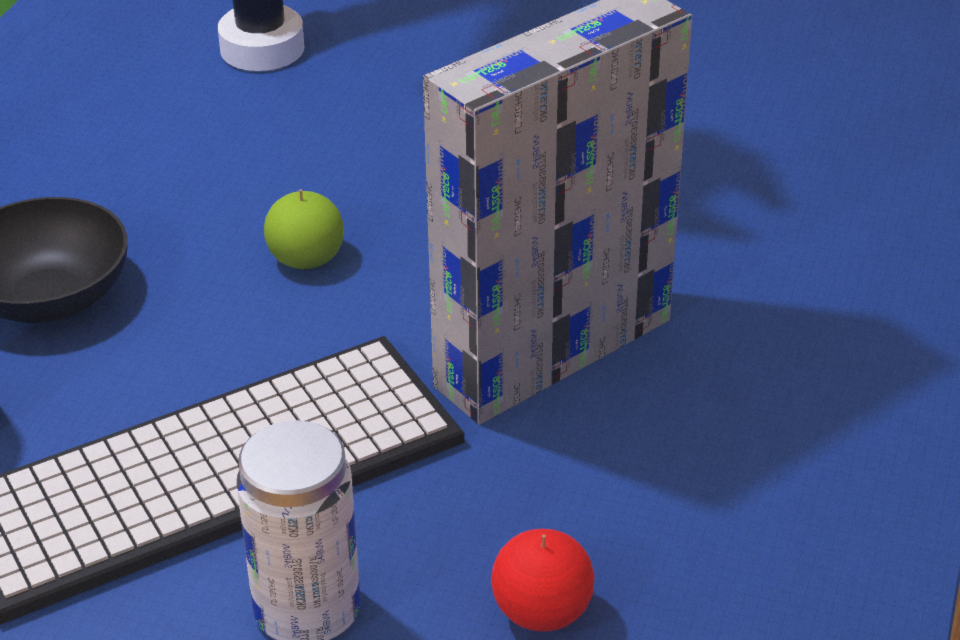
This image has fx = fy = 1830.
Measured from the camera, the jar at (299, 531) is 1.1 m away.
Seen from the camera, the keyboard at (192, 471) lies at a depth of 1.3 m.
In camera coordinates, the bowl at (57, 257) has a depth of 1.5 m.
The jar at (299, 531) and the box at (553, 198) sit about 0.3 m from each other.
The box at (553, 198) appears at a camera distance of 1.3 m.
Of the point at (134, 97) and the point at (463, 346), the lower depth value goes to the point at (463, 346).
Seen from the camera, the point at (166, 483) lies at a depth of 1.3 m.
The distance between the camera and the point at (302, 256) comes out to 1.5 m.
